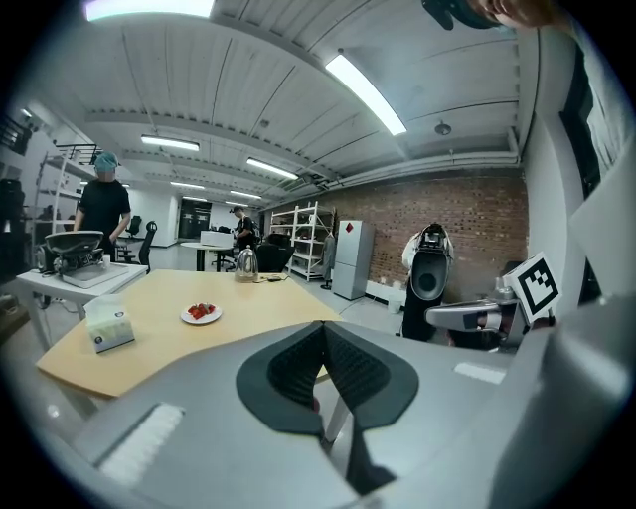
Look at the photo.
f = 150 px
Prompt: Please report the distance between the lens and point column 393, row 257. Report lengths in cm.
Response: 274 cm

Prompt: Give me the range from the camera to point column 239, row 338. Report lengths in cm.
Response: 39 cm

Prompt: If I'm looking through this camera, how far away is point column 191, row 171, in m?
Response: 3.49 m

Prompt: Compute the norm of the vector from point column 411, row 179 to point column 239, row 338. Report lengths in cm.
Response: 327 cm

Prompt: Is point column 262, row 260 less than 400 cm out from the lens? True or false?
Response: true

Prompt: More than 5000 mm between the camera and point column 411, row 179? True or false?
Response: false

